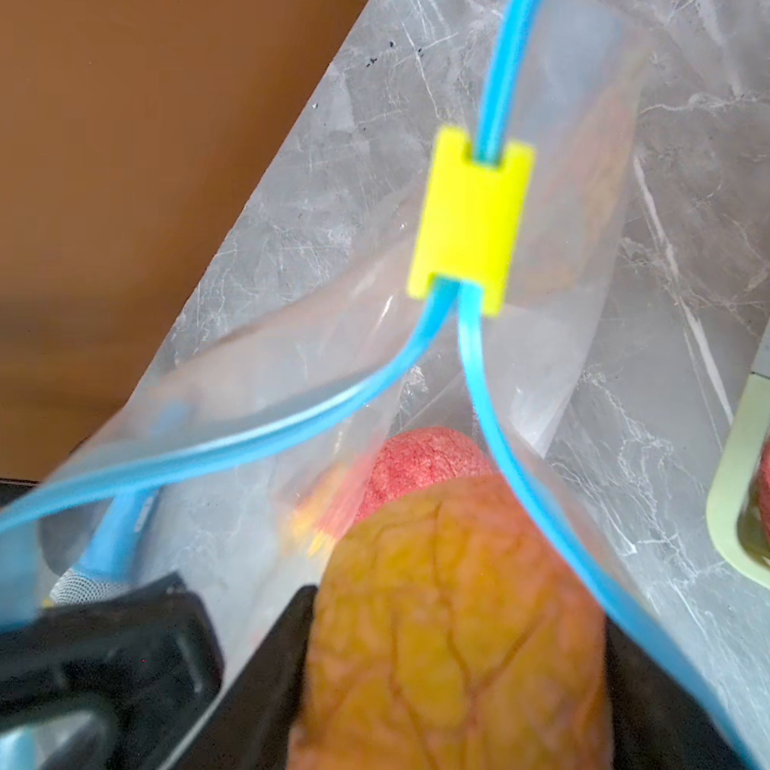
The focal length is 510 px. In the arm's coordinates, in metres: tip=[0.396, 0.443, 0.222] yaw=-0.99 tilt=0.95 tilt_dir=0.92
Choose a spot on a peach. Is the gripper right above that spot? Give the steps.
Peach: pixel (457, 587)
Spot straight below the gripper: (463, 613)
Gap right in the image ≈ 0.009 m
Gap up in the image ≈ 0.005 m
Image right, in the arm's axes = (cos(yaw), sin(yaw)) = (cos(-0.99), sin(-0.99)) = (0.549, -0.836)
Image up, in the arm's axes = (-sin(yaw), cos(yaw)) = (0.836, 0.549)
Move = gap right * image right + gap up * image up = 0.009 * (0.549, -0.836) + 0.005 * (0.836, 0.549) = (0.009, -0.005) m
New position = tip + move = (0.396, 0.443) + (0.009, -0.005) = (0.405, 0.438) m
Distance to move = sqrt(0.009^2 + (-0.005)^2) = 0.010 m
Lined up (within 0.02 m)? 0.010 < 0.02, so yes
